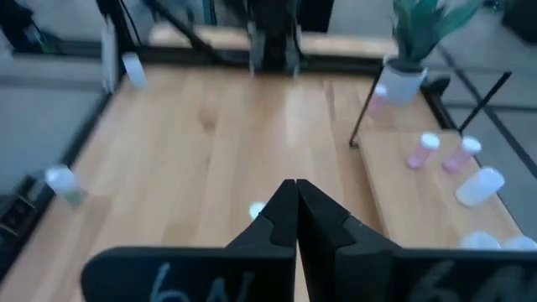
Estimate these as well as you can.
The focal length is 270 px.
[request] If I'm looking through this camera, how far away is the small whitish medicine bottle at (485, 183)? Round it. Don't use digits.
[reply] Fifteen inches.
